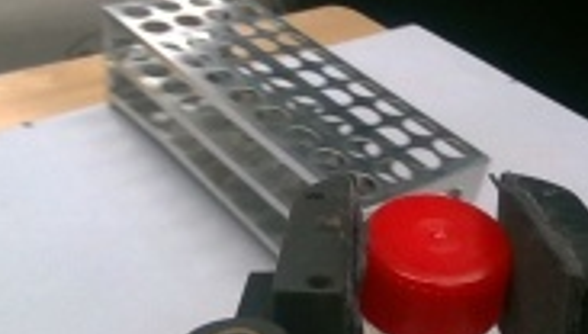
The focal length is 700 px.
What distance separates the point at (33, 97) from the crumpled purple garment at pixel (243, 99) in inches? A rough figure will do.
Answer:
Not found.
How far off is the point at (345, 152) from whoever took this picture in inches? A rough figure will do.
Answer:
About 14 inches.
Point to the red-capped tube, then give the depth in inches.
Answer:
(425, 322), 4 inches
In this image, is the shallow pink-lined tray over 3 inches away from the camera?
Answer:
Not in this picture.
